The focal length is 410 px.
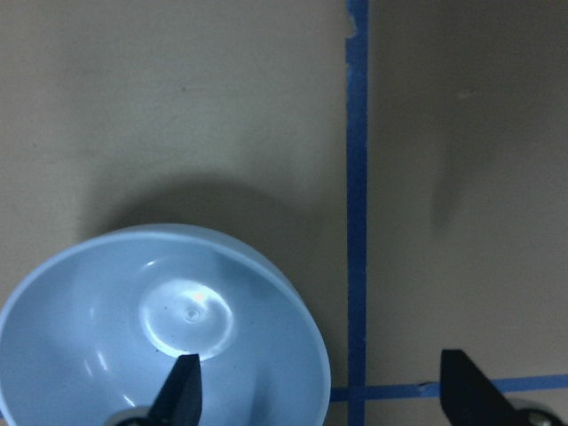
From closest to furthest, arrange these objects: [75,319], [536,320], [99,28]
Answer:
1. [99,28]
2. [75,319]
3. [536,320]

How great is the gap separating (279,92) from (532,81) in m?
0.112

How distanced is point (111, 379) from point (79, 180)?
10.3 cm

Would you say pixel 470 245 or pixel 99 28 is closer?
pixel 99 28

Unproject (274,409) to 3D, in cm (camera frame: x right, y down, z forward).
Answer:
(-0.6, 9.5, 20.0)

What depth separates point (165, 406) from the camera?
4.45 inches

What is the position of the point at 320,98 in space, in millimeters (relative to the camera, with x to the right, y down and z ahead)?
(15, -51, 181)

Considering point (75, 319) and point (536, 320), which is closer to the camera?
point (75, 319)

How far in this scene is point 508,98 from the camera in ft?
0.600

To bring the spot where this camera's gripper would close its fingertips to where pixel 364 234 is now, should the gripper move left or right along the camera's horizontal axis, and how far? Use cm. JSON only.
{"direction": "right", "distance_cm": 2.6}

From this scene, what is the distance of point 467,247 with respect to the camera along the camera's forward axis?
0.205 m

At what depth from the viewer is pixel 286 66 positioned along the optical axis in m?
0.176

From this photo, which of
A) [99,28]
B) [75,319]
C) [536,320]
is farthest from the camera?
[536,320]

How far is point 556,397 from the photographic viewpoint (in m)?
0.236

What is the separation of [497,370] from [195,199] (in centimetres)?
18.9

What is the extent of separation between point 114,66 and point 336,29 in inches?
3.76

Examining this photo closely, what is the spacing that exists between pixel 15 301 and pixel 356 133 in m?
0.157

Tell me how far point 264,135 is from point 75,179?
0.089m

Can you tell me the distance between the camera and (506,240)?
204 mm

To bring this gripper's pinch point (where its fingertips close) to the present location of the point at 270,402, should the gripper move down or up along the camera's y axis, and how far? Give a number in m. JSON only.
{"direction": "down", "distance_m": 0.035}

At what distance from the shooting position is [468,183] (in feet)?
0.639

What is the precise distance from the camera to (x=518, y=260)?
208 mm

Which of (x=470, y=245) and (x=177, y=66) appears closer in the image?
(x=177, y=66)

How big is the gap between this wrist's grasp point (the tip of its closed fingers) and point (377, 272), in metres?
0.065

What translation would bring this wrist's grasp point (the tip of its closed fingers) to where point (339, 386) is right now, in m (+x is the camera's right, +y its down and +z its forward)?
(0.017, 0.039, 0.070)

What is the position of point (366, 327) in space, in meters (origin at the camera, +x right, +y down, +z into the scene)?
(0.042, 0.060, 0.218)

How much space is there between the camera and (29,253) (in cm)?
20.1
